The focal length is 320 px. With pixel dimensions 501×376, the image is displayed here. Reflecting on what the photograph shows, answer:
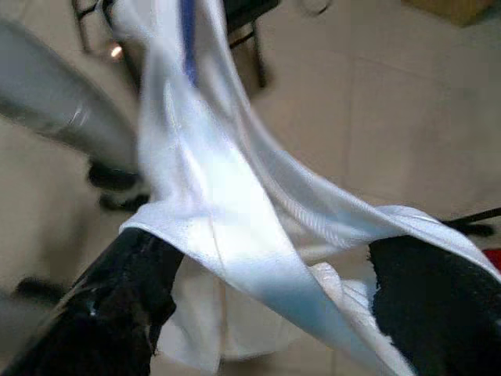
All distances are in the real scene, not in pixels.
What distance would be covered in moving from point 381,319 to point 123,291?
0.06 m

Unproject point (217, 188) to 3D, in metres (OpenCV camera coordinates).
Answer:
(-0.009, 0.001, 0.089)

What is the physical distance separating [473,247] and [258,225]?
5.0 centimetres

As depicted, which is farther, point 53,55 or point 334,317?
point 53,55

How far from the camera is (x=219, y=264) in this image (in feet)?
0.24

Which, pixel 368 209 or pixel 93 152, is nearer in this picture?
pixel 368 209

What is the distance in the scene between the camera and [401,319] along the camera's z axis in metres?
0.07

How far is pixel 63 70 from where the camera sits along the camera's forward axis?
399 millimetres

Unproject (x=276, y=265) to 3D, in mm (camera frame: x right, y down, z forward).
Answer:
(7, 19, 73)

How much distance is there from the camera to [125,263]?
0.06 metres

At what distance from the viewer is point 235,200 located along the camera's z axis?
0.09 m

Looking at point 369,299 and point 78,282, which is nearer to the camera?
point 78,282

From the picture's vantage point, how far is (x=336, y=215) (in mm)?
84

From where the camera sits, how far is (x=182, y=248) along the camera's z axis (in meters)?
0.07

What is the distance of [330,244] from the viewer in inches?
3.40
